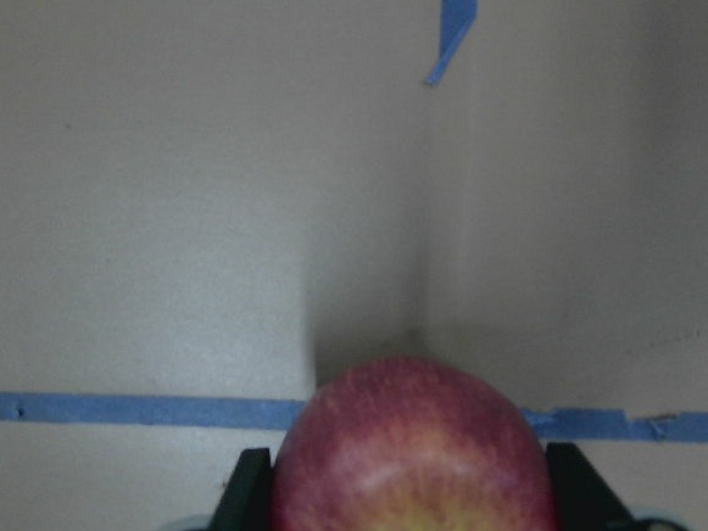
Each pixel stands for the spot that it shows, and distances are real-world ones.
the spot at column 478, row 76 → the spot at column 96, row 211 length: 12.0 cm
3D distance between the spot at column 122, row 279 and the spot at column 541, row 94: 13.6 cm
estimated 3D distance, the spot at column 178, row 168 to the spot at column 266, row 219: 3.0 cm
lens-to-spot at column 178, row 168 distance: 16.9 cm
depth of the spot at column 541, row 94: 15.8 cm
the spot at column 438, row 202 depth value: 16.4 cm
the spot at column 266, row 219 range from camera: 16.9 cm
